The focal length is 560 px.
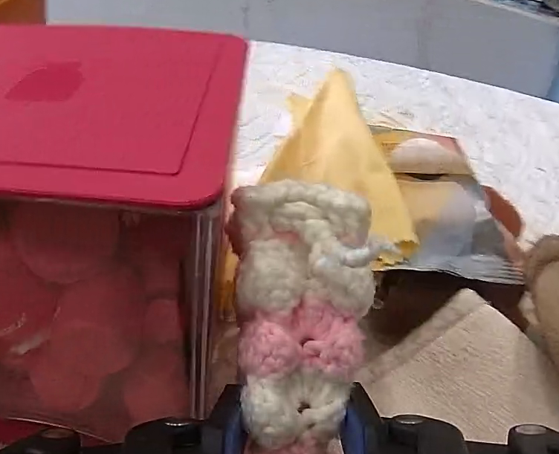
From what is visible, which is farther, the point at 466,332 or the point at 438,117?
the point at 438,117

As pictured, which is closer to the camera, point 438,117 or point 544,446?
point 544,446

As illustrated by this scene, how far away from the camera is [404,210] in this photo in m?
0.215

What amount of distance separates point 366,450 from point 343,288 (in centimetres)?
4.2

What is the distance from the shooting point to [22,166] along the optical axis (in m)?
0.121

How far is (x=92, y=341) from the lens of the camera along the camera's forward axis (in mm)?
150

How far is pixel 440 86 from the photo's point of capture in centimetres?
51.5

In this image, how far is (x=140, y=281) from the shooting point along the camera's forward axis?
13.9 centimetres

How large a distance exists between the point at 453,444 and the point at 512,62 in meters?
1.745

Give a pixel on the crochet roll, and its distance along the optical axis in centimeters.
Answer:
(301, 305), 12.9 centimeters

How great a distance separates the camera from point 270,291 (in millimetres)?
128

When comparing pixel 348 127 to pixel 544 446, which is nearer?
pixel 544 446

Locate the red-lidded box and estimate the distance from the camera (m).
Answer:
(37, 126), 0.135 m

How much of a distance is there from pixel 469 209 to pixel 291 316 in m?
0.126

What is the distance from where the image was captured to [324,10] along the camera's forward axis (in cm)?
156.5

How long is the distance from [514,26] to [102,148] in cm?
169.4

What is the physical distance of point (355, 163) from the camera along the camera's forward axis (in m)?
0.233

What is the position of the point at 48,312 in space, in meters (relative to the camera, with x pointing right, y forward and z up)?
(-0.065, 0.145, -0.023)

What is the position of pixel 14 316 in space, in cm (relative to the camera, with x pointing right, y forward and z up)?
(-7.6, 14.5, -2.4)
